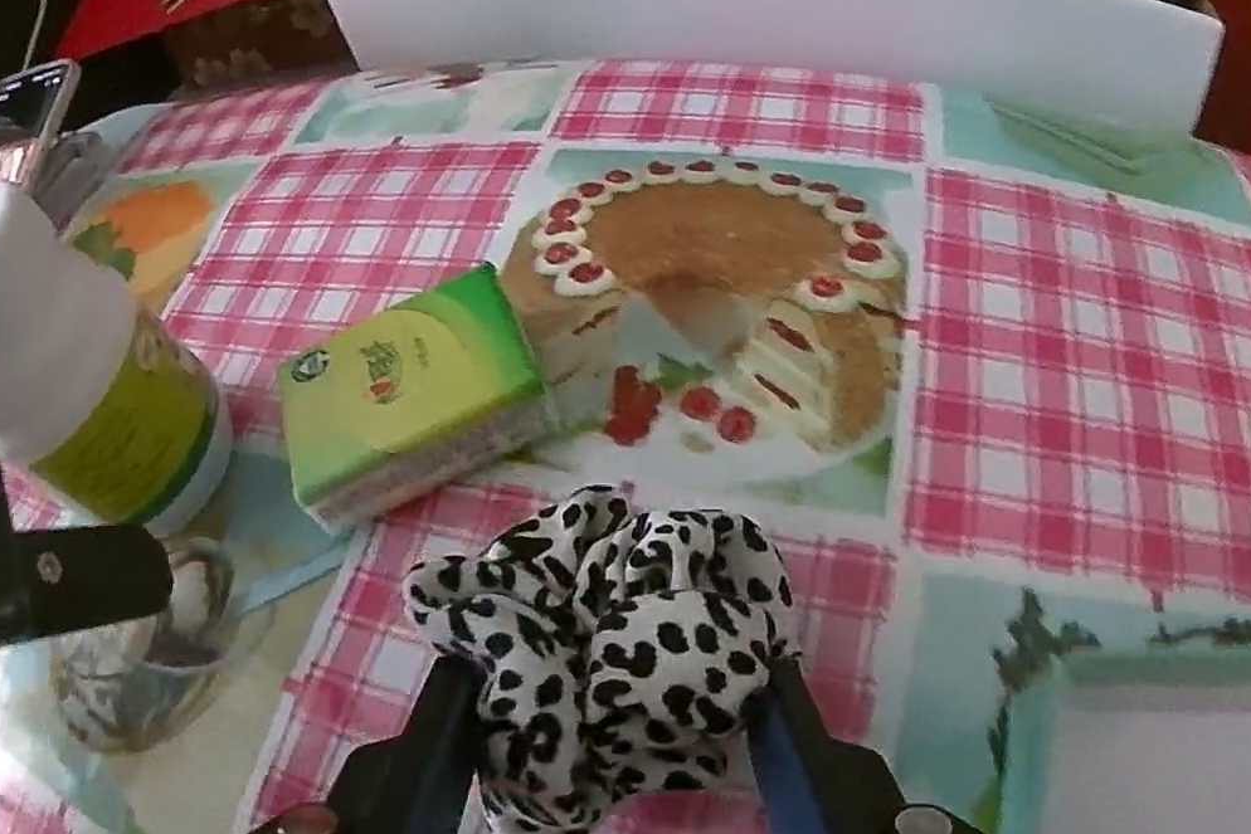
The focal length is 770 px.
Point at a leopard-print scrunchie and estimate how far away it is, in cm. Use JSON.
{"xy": [612, 658], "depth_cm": 11.1}
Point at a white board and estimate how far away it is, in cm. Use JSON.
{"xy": [769, 16], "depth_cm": 27.2}
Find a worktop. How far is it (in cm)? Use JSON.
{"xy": [1071, 293], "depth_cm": 18.1}
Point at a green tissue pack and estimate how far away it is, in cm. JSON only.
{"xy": [423, 394], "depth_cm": 17.2}
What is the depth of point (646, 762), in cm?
11.3
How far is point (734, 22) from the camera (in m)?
0.279
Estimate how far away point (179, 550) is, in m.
0.199
